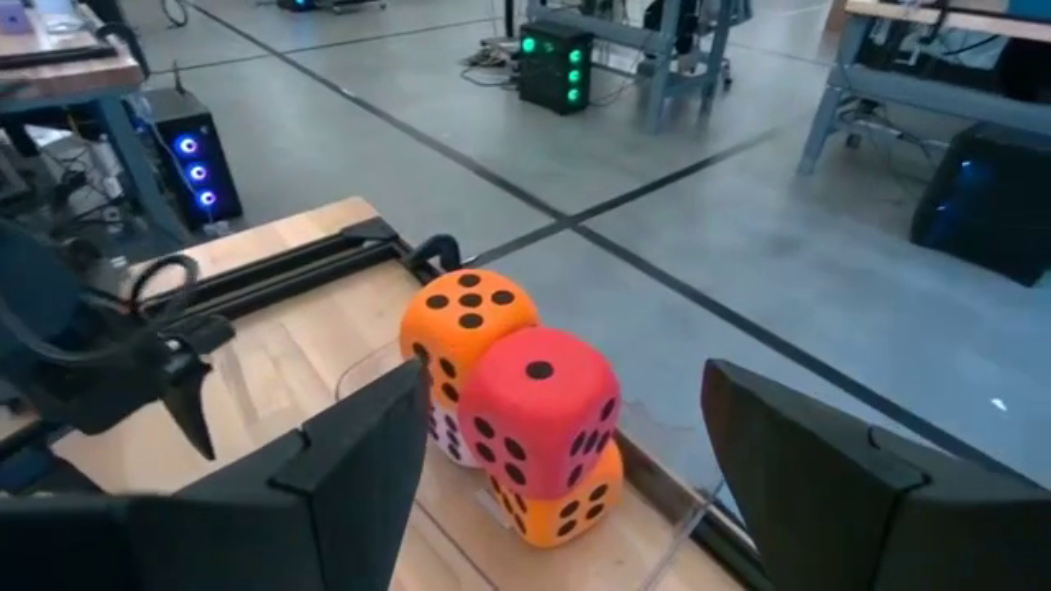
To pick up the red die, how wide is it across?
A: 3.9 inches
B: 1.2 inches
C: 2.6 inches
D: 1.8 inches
A
